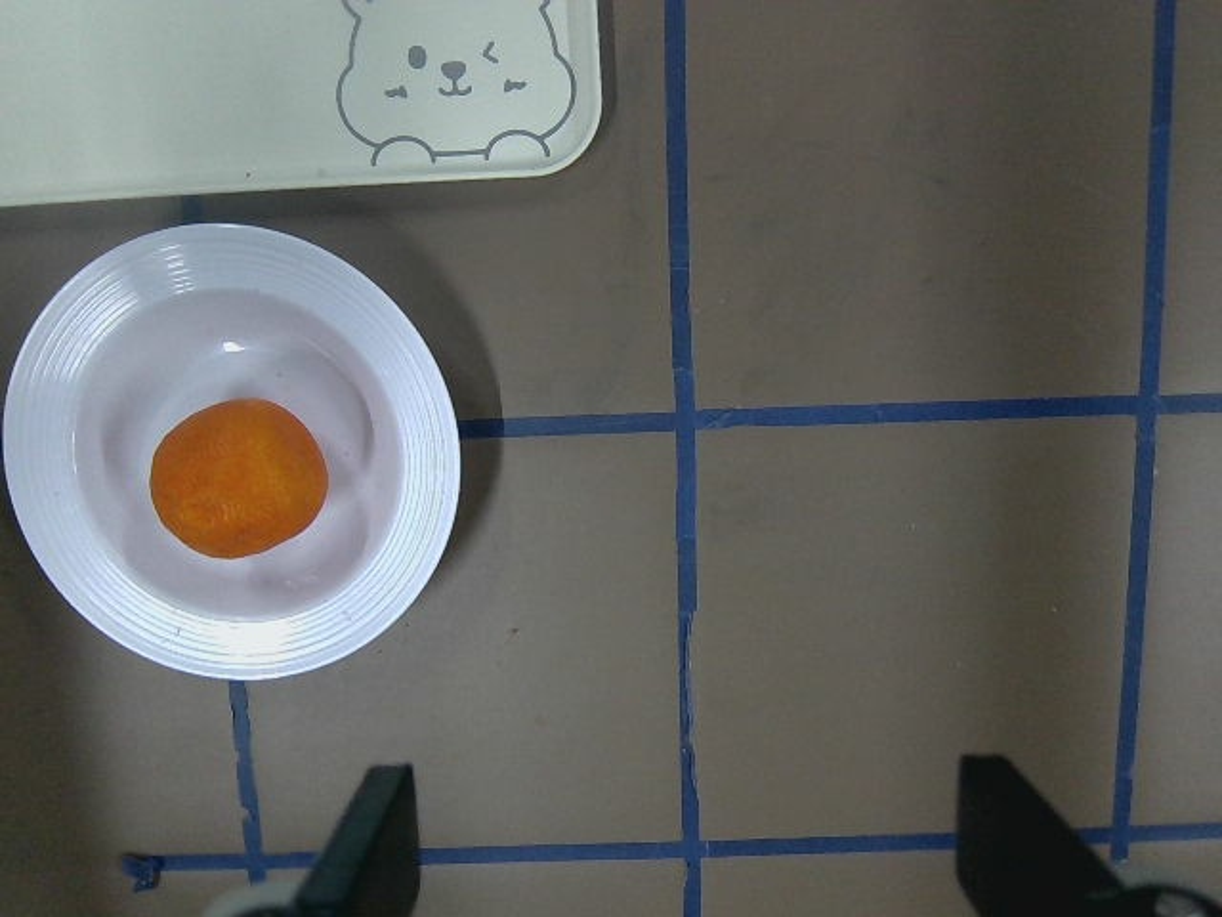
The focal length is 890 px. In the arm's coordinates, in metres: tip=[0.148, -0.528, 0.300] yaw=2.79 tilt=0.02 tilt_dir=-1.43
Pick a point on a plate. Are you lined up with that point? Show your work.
Plate: at (188, 319)
Where the gripper would land: (645, 515)
Error right in the image ~ -0.220 m
Error up in the image ~ 0.104 m
Image right, in the arm's axes = (cos(yaw), sin(yaw)) = (cos(2.79), sin(2.79)) = (-0.939, 0.344)
Image up, in the arm's axes = (-sin(yaw), cos(yaw)) = (-0.344, -0.939)
Move = error right * image right + error up * image up = -0.220 * (-0.939, 0.344) + 0.104 * (-0.344, -0.939) = (0.171, -0.173) m
Target = tip + move = (0.148, -0.528) + (0.171, -0.173) = (0.319, -0.701) m
Distance to move = sqrt(0.171**2 + (-0.173)**2) = 0.243 m
Lined up (within 0.02 m)? 0.243 >= 0.02, so no
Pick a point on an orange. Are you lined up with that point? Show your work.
Orange: at (239, 469)
Where the gripper would land: (645, 515)
Error right in the image ~ -0.180 m
Error up in the image ~ 0.036 m
Image right, in the arm's axes = (cos(yaw), sin(yaw)) = (cos(2.79), sin(2.79)) = (-0.939, 0.344)
Image up, in the arm's axes = (-sin(yaw), cos(yaw)) = (-0.344, -0.939)
Move = error right * image right + error up * image up = -0.180 * (-0.939, 0.344) + 0.036 * (-0.344, -0.939) = (0.157, -0.096) m
Target = tip + move = (0.148, -0.528) + (0.157, -0.096) = (0.305, -0.624) m
Distance to move = sqrt(0.157**2 + (-0.096)**2) = 0.184 m
Lined up (within 0.02 m)? 0.184 >= 0.02, so no
